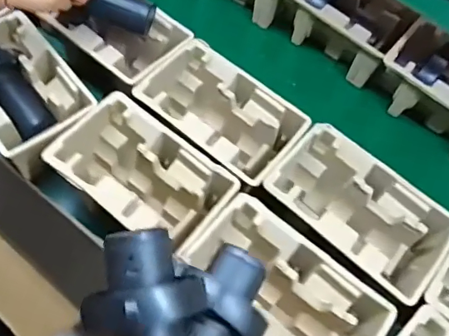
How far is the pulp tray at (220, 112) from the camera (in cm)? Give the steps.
Opposite edges: (161, 61), (284, 155)
True span ~ 23.2 cm
Span in pixels = sqrt((284 - 161)**2 + (155 - 61)**2) = 155 px
Focal length ~ 470 px
Distance from the camera = focal length * true span / span in pixels = 470 * 23.2 / 155 = 70.3 cm
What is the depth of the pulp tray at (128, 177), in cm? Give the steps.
Opposite edges: (79, 120), (205, 224)
True span ~ 22.4 cm
Span in pixels = sqrt((205 - 79)**2 + (224 - 120)**2) = 163 px
Distance from the camera = focal length * true span / span in pixels = 470 * 22.4 / 163 = 64.6 cm
